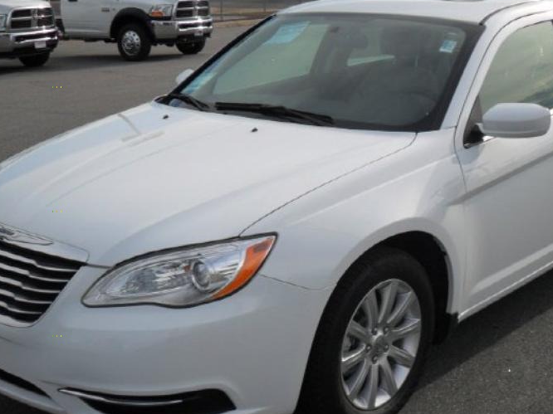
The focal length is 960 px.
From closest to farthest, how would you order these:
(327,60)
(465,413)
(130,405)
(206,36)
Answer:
(130,405), (465,413), (327,60), (206,36)

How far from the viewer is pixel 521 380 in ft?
13.8

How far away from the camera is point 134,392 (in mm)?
3124

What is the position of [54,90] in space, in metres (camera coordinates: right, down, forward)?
(-3.47, -1.82, 15.22)

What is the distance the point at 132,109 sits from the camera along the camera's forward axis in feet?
16.6

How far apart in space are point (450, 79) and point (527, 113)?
0.41 metres

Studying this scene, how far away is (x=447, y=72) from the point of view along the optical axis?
14.0ft

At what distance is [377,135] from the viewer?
400cm

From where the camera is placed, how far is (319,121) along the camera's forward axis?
4.23 m

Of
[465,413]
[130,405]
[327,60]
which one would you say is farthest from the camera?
[327,60]

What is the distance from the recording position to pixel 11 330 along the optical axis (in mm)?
3296

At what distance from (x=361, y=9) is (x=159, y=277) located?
91.0 inches

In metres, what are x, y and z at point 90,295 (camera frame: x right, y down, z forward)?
(-0.62, 0.29, 3.18)

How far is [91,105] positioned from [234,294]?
1049 cm

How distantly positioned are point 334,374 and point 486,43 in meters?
1.80

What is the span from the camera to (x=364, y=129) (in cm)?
410

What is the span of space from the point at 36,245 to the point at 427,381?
1.83m

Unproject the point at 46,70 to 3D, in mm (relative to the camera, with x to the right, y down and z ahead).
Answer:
(-4433, -2644, 18819)

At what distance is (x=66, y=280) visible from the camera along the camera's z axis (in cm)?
326

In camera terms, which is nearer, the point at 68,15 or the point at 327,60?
the point at 327,60

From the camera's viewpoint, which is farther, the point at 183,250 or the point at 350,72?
the point at 350,72

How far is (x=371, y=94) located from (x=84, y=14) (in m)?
18.2

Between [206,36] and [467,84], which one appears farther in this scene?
[206,36]
